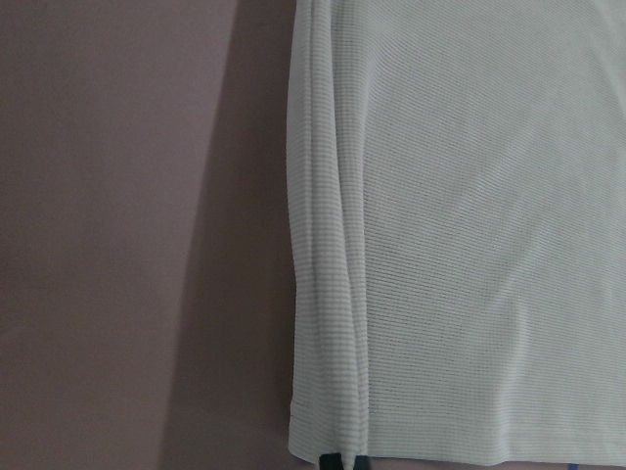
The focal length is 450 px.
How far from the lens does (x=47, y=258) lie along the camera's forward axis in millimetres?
168

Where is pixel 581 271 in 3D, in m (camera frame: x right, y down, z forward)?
(0.175, 0.022, 0.297)

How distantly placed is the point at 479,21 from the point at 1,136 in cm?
25.2

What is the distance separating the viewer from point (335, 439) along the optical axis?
0.151 metres

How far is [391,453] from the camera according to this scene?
228 millimetres

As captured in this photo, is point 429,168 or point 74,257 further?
point 429,168

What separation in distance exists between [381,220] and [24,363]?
0.165 meters

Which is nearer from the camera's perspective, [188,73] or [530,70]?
[188,73]

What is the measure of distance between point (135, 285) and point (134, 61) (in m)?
0.090

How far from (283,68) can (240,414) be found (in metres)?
0.158

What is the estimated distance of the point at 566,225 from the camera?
29.3 centimetres

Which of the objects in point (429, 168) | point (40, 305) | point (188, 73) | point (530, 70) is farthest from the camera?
point (530, 70)

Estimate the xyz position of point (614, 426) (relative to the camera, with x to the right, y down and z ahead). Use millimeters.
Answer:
(209, 131, 313)

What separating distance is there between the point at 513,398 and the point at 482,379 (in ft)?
0.096

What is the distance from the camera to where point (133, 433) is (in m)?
0.179

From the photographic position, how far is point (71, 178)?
17.2cm

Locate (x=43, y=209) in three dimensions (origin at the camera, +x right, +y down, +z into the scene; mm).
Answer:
(-100, -11, 168)

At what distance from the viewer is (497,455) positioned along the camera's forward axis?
255mm

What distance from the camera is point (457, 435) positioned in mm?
244

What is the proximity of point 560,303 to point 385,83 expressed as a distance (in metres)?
0.177

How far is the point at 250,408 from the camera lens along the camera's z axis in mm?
201

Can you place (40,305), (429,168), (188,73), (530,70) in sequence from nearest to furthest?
1. (40,305)
2. (188,73)
3. (429,168)
4. (530,70)

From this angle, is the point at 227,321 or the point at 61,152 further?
the point at 227,321
